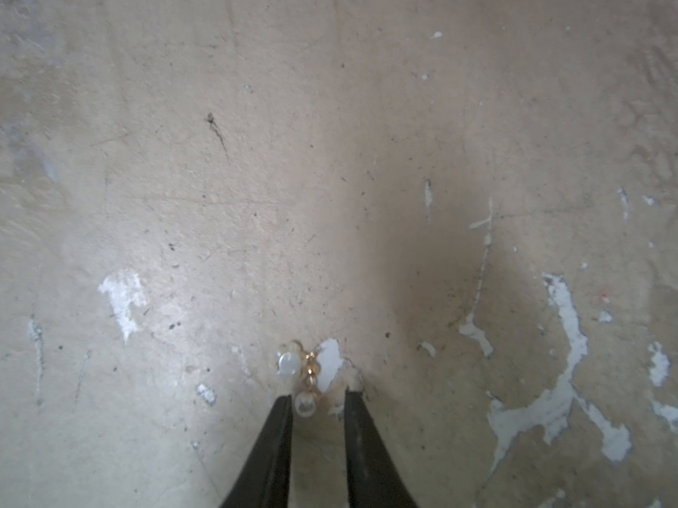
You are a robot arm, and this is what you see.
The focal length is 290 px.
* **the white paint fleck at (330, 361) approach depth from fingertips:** 0.016 meters
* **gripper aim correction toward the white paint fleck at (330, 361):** right 0.004 meters, then up 0.005 meters
